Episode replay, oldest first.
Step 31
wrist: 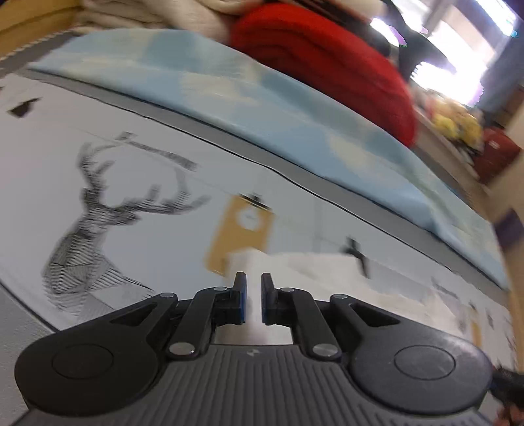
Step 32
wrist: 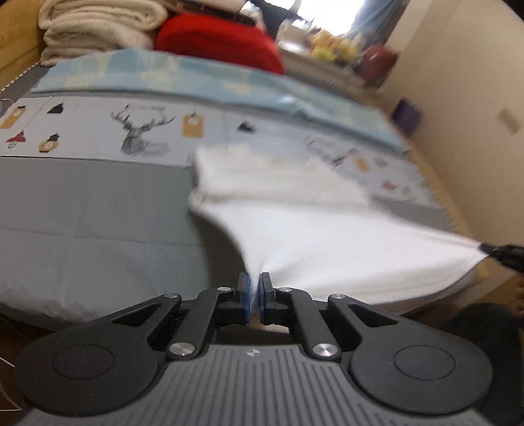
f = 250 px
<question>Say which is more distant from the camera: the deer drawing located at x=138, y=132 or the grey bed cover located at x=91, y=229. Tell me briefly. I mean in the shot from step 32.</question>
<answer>The deer drawing is further away.</answer>
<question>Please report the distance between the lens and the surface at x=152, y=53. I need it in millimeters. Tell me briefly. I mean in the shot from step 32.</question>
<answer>Maybe 726 mm.</answer>
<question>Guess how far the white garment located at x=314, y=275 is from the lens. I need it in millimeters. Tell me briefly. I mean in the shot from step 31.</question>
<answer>262 mm, roughly.</answer>
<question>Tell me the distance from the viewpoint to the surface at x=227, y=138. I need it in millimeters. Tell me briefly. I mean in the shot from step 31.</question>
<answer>I'd say 387 mm.</answer>
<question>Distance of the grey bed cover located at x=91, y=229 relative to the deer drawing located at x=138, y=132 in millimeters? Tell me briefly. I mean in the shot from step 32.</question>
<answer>I'd say 309 mm.</answer>
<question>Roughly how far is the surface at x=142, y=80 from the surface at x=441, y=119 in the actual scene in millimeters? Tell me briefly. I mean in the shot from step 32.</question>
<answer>Around 1796 mm.</answer>
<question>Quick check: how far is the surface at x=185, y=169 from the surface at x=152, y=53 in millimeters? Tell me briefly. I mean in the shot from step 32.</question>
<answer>Just about 613 mm.</answer>
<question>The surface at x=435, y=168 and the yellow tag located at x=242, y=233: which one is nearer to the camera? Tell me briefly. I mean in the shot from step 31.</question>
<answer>It looks like the yellow tag located at x=242, y=233 is nearer.</answer>
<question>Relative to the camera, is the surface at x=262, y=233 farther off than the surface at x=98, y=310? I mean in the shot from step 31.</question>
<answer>yes</answer>
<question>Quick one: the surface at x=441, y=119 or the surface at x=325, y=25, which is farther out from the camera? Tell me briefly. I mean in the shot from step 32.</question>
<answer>That would be the surface at x=325, y=25.</answer>
